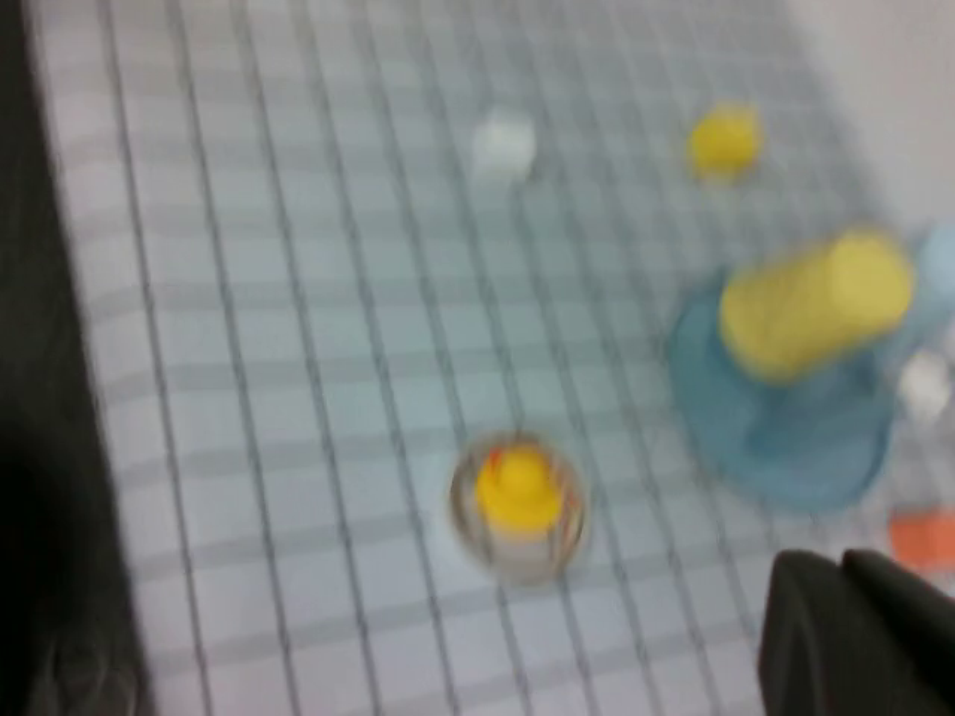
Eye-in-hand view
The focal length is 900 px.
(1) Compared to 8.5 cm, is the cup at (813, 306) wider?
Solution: Nope.
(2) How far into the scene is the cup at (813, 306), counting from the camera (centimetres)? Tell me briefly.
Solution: Approximately 48.3 cm.
